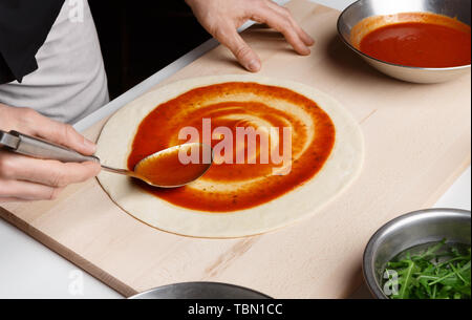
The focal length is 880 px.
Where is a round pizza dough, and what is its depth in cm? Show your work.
Position in the image: (241, 218)
Opposite edges: (99, 176), (361, 166)
Apparent span = √((361 − 99)² + (176 − 166)²) = 262 px
Physical span ≈ 29.5 cm
Depth = focal length × physical span / apparent span = 880 × 29.5 / 262 = 99.1 cm
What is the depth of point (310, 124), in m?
1.077
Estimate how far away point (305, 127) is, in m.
1.074
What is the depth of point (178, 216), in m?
0.965
